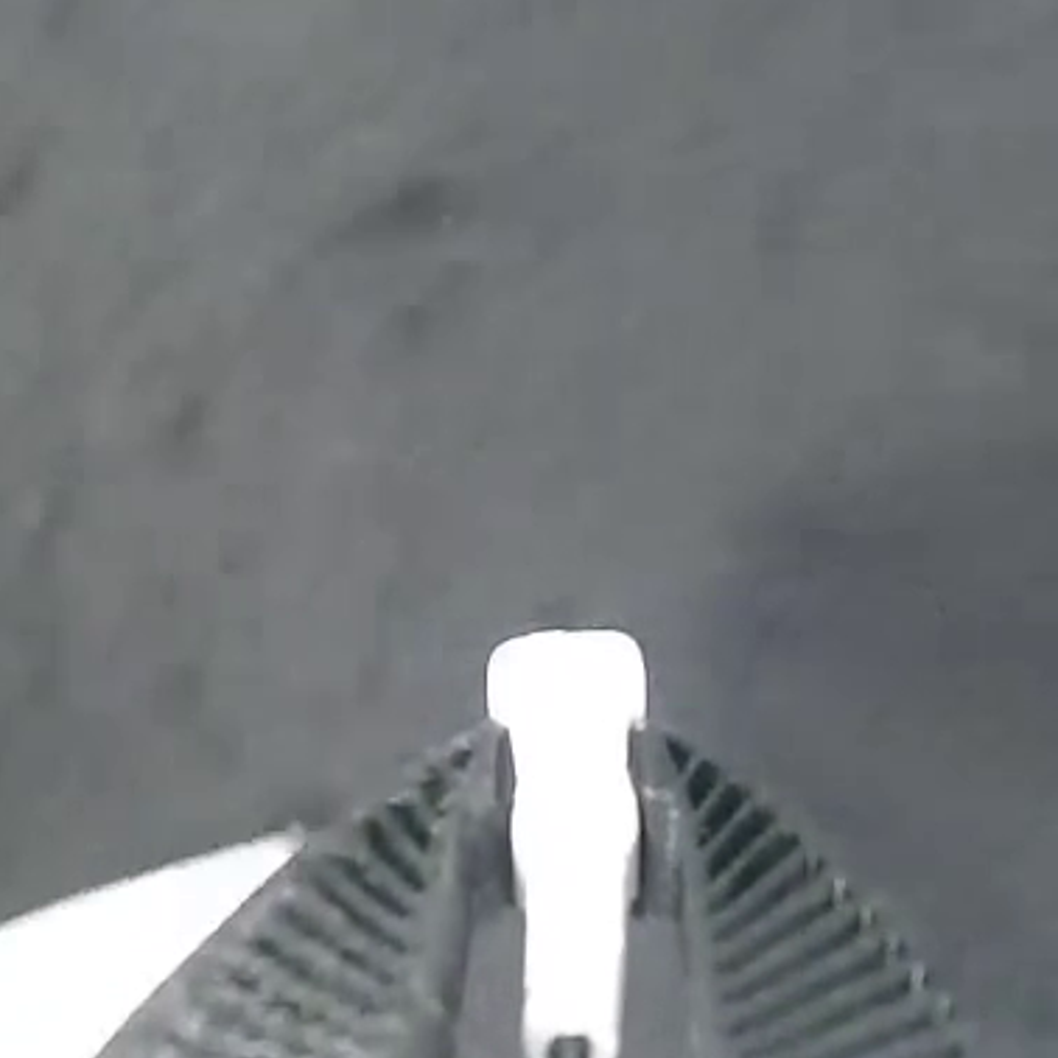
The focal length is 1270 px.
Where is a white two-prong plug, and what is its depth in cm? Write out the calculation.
Position in the image: (569, 787)
Opposite edges: (513, 853), (639, 853)
Apparent span = 639 - 513 = 126 px
Real span ≈ 1.2 cm
Distance from the camera = focal length · real span / apparent span = 1270 · 1.2 / 126 = 12.1 cm
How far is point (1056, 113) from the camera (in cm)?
15.5
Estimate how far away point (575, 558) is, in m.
0.162
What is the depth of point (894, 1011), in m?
0.090
